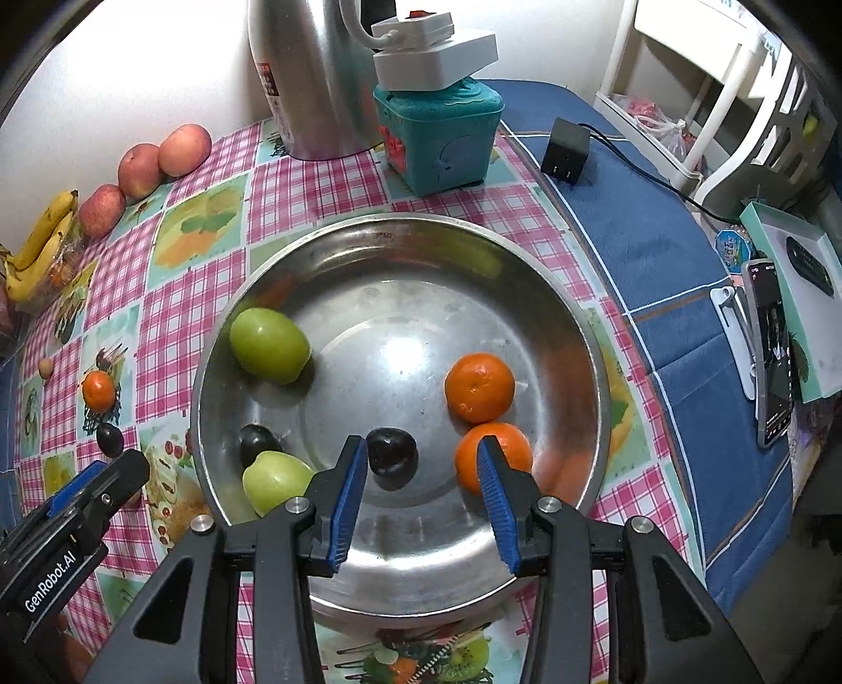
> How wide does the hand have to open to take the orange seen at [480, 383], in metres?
0.036 metres
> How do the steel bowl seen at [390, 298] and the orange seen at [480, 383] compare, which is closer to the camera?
The orange
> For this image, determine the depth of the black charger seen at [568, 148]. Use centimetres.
21.4 centimetres
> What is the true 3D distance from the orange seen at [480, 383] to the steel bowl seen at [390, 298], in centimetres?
8.8 centimetres
